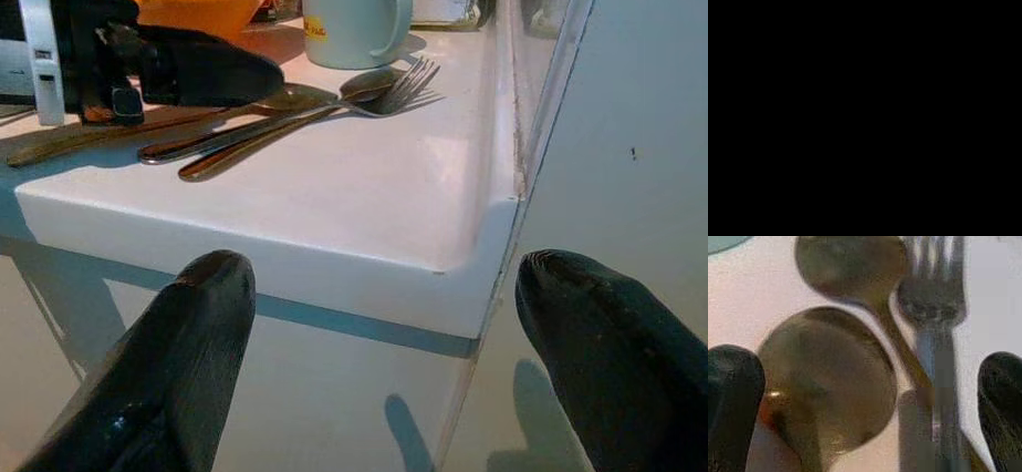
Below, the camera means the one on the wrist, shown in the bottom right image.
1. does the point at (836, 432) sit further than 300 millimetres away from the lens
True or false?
false
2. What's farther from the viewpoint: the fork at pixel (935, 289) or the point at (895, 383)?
fork at pixel (935, 289)
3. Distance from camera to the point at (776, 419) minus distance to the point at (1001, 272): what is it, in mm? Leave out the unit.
-61
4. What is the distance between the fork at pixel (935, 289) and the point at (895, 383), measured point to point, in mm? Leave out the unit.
48
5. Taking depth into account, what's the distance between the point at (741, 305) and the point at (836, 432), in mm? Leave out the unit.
61
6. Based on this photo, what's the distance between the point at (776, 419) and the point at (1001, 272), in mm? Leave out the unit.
111
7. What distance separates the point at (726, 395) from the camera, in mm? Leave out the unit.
79
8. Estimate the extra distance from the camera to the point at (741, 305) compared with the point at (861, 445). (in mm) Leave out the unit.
33
